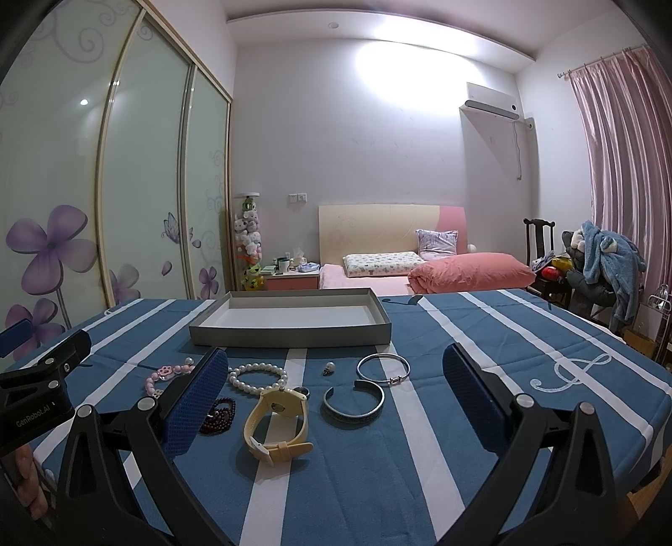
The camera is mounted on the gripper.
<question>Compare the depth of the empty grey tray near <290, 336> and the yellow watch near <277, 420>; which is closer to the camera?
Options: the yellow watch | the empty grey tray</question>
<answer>the yellow watch</answer>
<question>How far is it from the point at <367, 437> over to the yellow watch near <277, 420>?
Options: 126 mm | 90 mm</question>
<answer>90 mm</answer>
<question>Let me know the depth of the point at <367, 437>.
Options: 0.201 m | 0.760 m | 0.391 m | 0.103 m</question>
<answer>0.201 m</answer>
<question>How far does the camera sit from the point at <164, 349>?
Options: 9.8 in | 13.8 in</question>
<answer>13.8 in</answer>
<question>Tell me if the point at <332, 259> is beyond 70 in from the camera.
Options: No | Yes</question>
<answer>Yes</answer>
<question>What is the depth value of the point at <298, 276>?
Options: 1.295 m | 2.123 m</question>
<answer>2.123 m</answer>
